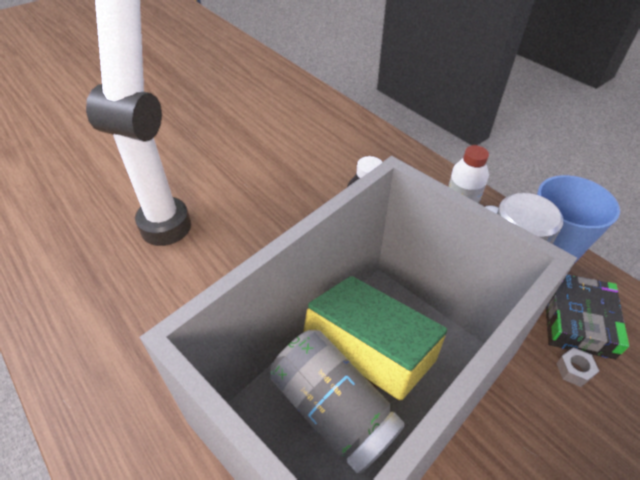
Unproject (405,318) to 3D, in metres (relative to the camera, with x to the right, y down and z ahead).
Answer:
(0.081, 0.074, 0.440)

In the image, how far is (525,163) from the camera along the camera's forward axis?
205.1cm

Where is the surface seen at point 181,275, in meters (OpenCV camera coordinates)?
(-0.178, 0.045, 0.596)

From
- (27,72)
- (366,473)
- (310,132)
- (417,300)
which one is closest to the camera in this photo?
(366,473)

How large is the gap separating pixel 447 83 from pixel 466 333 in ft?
5.83

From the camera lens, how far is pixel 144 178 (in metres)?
0.56

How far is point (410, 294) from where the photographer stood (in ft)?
1.88

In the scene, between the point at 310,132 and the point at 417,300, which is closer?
the point at 417,300

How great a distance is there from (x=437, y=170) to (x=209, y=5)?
119.10 inches

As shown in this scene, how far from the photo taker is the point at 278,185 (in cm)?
71.2

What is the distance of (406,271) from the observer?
1.831 feet

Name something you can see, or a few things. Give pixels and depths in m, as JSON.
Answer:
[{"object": "sponge", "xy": [377, 334], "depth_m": 0.414}, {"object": "jar", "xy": [336, 399], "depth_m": 0.373}]

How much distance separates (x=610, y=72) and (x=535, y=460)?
2638 millimetres

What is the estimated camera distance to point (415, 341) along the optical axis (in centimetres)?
41.3

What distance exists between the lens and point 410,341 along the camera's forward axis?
412 mm

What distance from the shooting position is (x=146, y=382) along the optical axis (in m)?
0.50

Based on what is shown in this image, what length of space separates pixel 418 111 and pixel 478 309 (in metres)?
1.95
